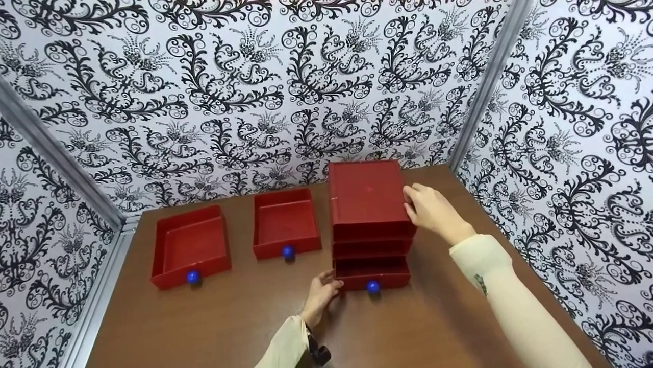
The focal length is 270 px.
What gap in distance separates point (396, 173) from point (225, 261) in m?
0.507

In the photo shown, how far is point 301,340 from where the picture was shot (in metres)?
0.497

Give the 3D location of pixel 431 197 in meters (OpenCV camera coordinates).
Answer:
(0.204, 0.031, 0.509)

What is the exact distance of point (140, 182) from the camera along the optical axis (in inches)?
31.78

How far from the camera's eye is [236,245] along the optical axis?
0.777m

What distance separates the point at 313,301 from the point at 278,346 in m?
0.104

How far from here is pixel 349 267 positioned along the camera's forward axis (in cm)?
71.0

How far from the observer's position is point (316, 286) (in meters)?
0.598

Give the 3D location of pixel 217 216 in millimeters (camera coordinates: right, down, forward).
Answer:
(-322, 103, 795)

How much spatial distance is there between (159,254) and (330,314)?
51.3cm

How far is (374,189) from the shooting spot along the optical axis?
64.4cm

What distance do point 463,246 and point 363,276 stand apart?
0.887ft

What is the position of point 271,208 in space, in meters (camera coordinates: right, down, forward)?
(-0.174, 0.088, 0.869)

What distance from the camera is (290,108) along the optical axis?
0.711 metres

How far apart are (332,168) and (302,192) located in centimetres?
22.2

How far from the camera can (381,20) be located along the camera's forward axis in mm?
605

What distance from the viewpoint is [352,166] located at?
2.220 ft
